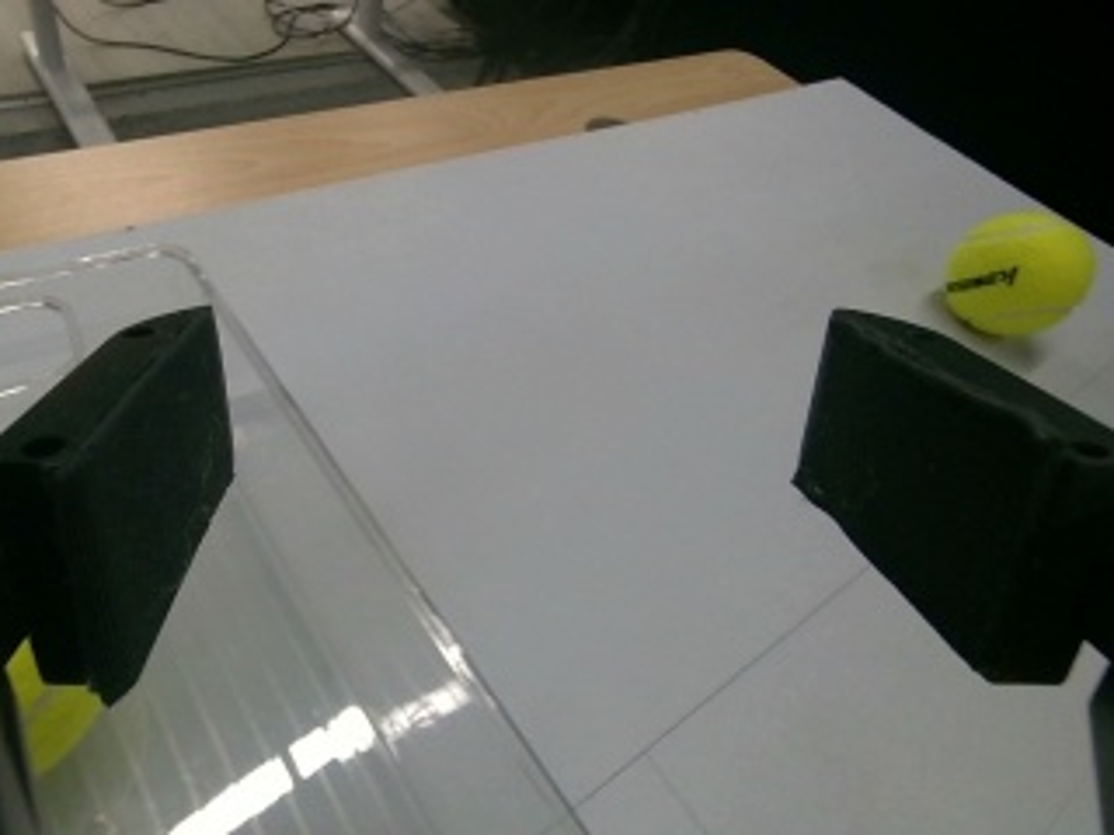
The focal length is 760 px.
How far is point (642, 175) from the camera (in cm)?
46.7
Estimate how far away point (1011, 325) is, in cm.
40.3
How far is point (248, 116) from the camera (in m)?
1.706
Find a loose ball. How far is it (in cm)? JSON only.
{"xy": [1018, 273], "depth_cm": 38.7}
